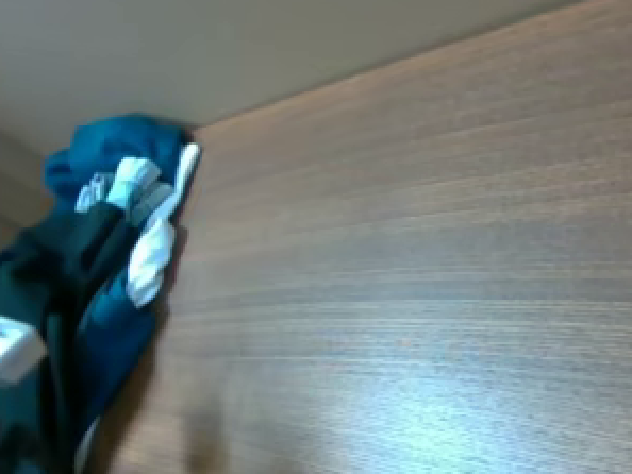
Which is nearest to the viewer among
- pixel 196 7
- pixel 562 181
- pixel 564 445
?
pixel 564 445

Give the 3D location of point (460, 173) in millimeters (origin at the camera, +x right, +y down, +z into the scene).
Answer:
(100, -44, 468)

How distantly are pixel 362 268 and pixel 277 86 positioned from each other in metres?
0.283

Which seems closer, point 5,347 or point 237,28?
point 5,347

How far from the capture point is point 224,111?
787mm

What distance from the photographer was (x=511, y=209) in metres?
0.417

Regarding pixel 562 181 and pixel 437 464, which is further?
pixel 562 181

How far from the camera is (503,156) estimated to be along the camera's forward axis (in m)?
0.446

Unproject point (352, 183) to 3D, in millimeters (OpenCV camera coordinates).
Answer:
(31, -42, 555)

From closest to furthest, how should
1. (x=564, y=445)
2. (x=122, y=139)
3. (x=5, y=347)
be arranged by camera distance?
(x=564, y=445) < (x=5, y=347) < (x=122, y=139)

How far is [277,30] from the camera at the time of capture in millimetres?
619

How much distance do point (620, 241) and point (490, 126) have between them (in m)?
0.150

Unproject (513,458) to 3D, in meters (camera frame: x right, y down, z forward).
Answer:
(0.099, 0.111, 0.331)

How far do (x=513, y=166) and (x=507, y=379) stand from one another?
0.146 m

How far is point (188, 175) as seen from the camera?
78.5 cm

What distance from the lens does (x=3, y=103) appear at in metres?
0.956

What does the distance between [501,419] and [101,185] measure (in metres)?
0.605

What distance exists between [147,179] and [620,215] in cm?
53.6

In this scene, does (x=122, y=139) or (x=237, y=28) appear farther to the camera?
(x=122, y=139)

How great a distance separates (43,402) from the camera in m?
0.645

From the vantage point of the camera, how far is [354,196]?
1.783ft

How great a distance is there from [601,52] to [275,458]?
34.0 cm

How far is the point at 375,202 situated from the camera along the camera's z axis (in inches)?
20.53
